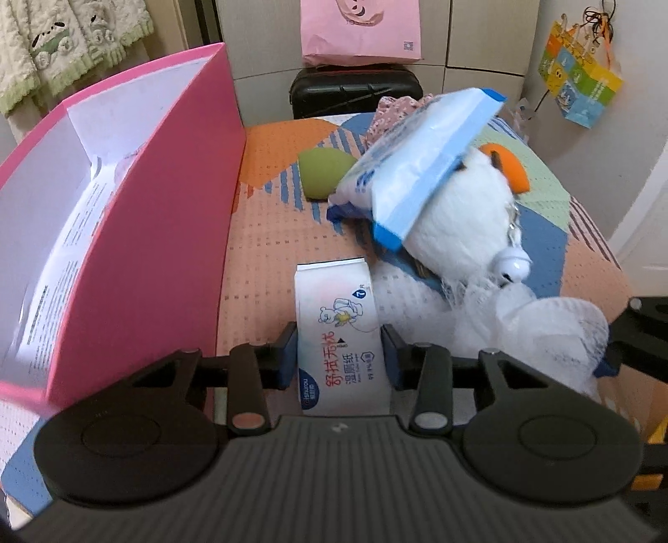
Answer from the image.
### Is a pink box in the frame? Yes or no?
Yes

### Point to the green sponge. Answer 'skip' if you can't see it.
(326, 171)

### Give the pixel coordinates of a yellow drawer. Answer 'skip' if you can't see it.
skip

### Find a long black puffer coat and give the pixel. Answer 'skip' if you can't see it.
skip

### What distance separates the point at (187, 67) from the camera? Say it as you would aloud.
Two hundred twenty millimetres

